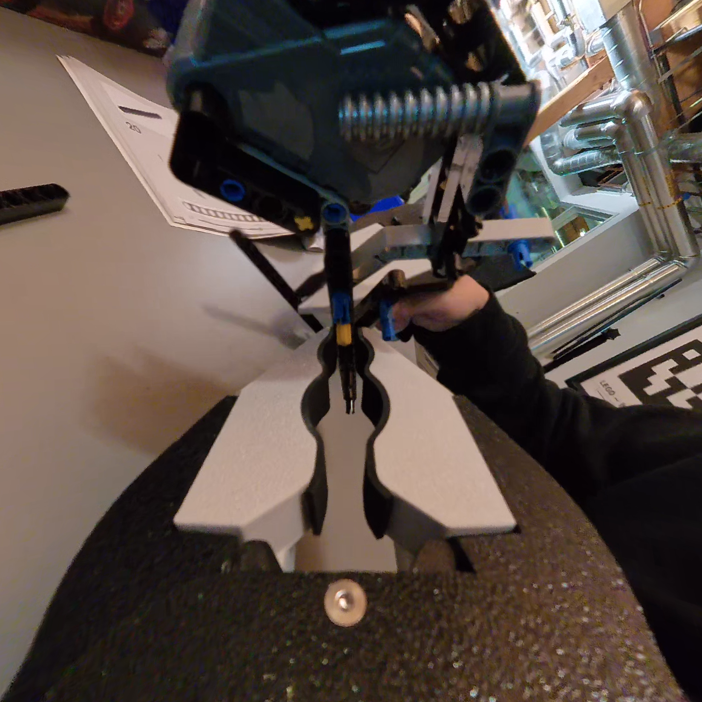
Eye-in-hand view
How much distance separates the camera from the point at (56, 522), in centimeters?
9.2 centimeters

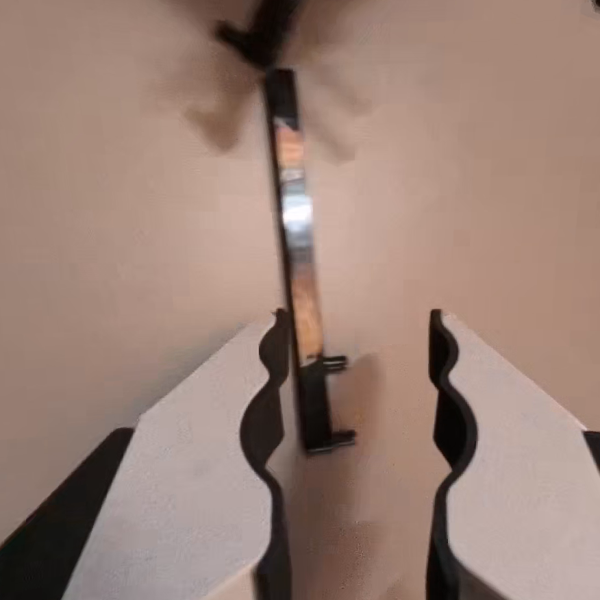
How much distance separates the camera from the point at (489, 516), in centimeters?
7.1 centimeters

